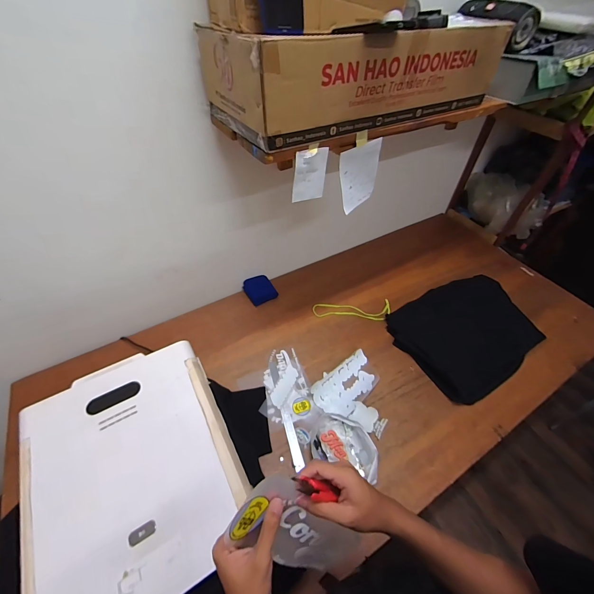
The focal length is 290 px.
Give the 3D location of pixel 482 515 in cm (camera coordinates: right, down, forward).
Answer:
(89.7, 105.8, 138.6)

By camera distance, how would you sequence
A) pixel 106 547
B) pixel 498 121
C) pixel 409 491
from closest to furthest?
pixel 106 547 < pixel 409 491 < pixel 498 121

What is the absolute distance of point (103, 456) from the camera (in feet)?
2.04

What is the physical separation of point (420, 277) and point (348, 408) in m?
0.77

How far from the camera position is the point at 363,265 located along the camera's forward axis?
1.32 metres

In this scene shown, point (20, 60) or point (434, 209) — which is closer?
point (20, 60)

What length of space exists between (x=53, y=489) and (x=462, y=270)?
154.4cm

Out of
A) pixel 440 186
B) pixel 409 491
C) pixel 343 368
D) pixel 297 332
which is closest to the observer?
pixel 409 491

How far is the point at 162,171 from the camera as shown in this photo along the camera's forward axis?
826mm

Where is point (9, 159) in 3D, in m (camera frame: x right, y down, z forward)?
(-0.666, -0.318, 0.665)

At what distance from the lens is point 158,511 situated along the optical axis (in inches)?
22.49

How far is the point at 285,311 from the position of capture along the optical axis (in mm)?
1118

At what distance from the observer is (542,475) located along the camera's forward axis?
1516 millimetres

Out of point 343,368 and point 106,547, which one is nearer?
point 106,547

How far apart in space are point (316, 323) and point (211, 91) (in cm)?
76.4

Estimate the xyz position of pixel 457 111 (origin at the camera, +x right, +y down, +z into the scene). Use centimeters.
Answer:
(40.1, -46.4, 71.6)

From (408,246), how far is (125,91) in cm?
119.7

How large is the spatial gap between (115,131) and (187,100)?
0.634 ft

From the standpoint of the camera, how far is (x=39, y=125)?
63.4cm

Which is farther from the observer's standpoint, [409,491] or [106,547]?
[409,491]

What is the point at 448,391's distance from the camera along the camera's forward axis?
3.046ft

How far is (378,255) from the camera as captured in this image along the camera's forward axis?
1.34 metres

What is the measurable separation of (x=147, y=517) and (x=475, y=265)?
1.47m
